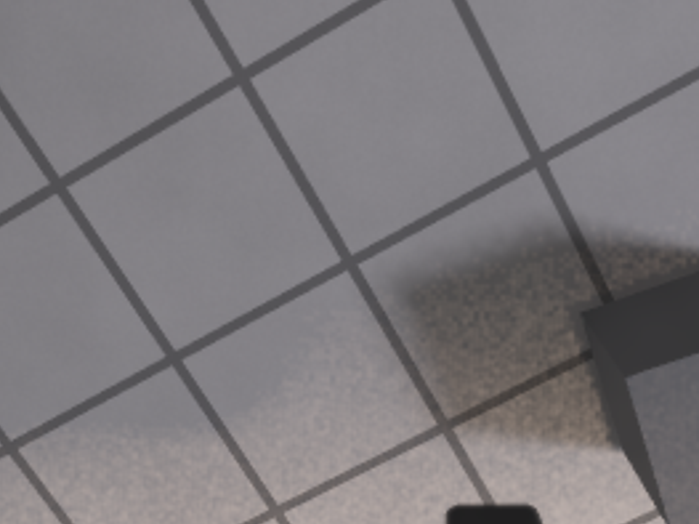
> Tell me the distance between the camera and the spot at (x=548, y=182). Tell me briefly.
6.6 inches.
> Tell me how far into the scene the spot at (x=508, y=14) sits, measured from the camera. Tell me briefly.
6.3 inches or so.
> Find the distance between the spot at (x=248, y=285) and the camera. Tell me briefly.
Close to 6.7 inches.
> Give me the range from the camera to the spot at (x=559, y=73). Tell me briefly.
About 6.4 inches.
> Say the depth of the spot at (x=280, y=3). Tell me briefly.
Its depth is about 6.2 inches.
